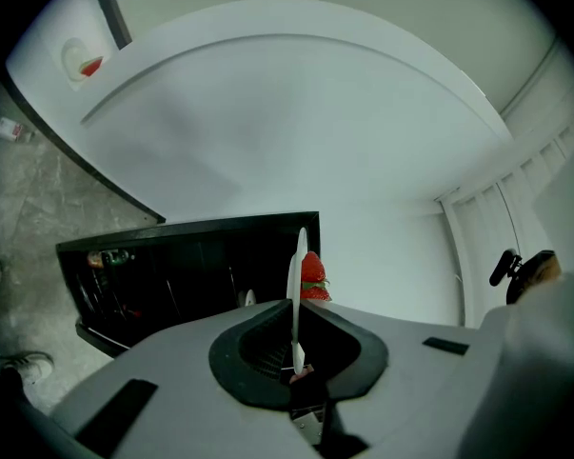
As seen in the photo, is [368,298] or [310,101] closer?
[310,101]

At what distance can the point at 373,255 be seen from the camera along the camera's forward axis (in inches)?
37.28

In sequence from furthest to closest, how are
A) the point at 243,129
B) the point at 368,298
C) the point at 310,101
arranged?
1. the point at 368,298
2. the point at 243,129
3. the point at 310,101

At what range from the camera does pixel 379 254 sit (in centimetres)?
94.7

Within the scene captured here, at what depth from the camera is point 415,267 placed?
917 mm

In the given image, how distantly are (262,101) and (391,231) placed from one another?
1.168 m

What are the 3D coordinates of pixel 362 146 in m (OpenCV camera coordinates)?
(0.325, -0.365, 0.530)

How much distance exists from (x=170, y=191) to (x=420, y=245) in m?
1.848

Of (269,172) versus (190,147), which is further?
(269,172)

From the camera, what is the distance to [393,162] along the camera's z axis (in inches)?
23.99

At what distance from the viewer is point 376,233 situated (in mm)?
974

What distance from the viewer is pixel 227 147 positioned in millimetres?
504

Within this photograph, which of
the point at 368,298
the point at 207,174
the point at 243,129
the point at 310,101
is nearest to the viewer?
the point at 310,101

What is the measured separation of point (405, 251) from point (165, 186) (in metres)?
1.685

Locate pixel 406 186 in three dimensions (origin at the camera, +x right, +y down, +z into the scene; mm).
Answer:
(851, -310, 817)

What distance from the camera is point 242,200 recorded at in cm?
87.0

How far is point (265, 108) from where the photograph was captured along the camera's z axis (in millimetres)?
375

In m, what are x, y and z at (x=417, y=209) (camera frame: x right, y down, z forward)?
(1.151, -0.172, 0.997)

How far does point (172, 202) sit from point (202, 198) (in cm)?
20.9

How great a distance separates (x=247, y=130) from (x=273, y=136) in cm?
10.0

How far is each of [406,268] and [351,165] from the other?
93.4 cm

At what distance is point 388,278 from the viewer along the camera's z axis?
0.910 m
